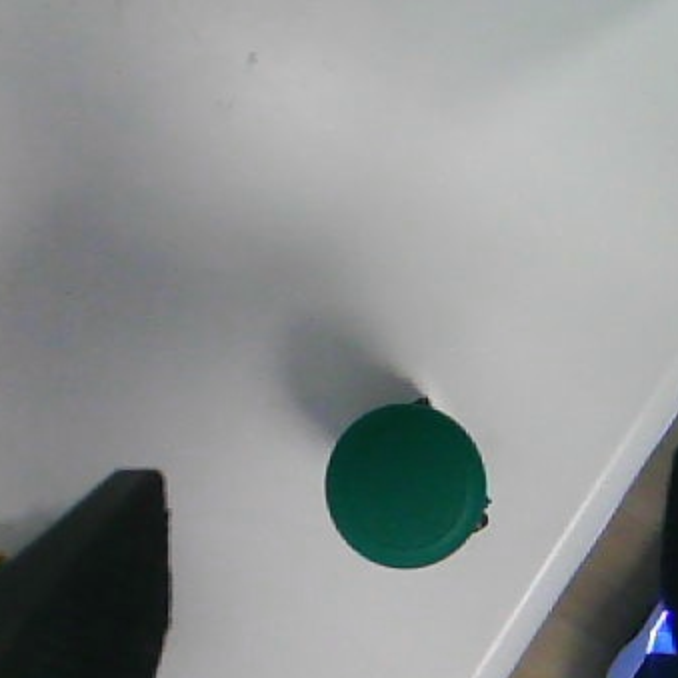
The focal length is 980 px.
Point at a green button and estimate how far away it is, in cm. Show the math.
Pixel: (405, 467)
Endpoints: (349, 543), (463, 428)
Size in the image = sqrt((463 - 349)^2 + (543 - 428)^2) = 162 px
Real size: about 3.7 cm
Depth = focal length * real size / size in the image = 980 * 3.7 / 162 = 22.4 cm
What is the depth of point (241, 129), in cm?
32.7
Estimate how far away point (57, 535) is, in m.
0.09
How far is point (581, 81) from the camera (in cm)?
32.1
